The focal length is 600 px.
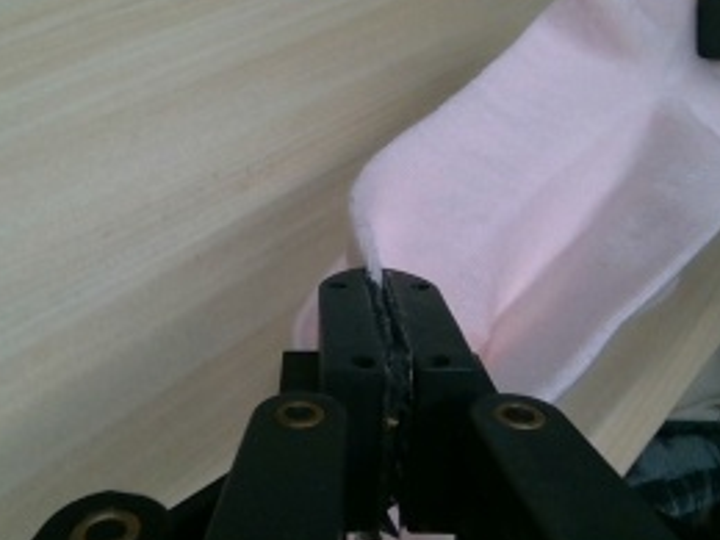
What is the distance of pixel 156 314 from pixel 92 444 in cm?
3.7

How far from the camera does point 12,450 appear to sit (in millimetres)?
134

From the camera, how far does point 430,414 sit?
0.078 metres

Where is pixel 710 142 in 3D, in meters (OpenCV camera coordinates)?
(0.086, -0.031, 0.154)

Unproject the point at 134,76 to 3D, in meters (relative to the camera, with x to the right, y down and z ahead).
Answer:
(-0.073, -0.062, 0.190)

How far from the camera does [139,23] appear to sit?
0.200 metres

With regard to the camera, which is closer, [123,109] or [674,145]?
[674,145]

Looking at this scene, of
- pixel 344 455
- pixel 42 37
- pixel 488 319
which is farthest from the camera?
pixel 42 37

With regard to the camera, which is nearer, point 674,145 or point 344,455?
point 344,455

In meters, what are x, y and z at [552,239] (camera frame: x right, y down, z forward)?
(0.042, -0.007, 0.134)

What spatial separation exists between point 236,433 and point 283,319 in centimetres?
3.6

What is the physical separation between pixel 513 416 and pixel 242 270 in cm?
11.7

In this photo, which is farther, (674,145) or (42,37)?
(42,37)

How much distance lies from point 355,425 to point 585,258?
7.3 cm

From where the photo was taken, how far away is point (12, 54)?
0.177 m

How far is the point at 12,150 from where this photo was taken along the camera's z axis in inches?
6.46

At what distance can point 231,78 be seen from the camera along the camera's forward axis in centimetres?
20.5

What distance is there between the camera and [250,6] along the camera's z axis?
0.730ft

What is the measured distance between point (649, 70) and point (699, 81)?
0.74 inches

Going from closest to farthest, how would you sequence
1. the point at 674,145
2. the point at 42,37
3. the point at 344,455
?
the point at 344,455
the point at 674,145
the point at 42,37

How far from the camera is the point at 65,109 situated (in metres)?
0.176

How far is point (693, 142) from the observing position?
15.5 cm

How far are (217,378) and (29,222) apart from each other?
0.066 meters
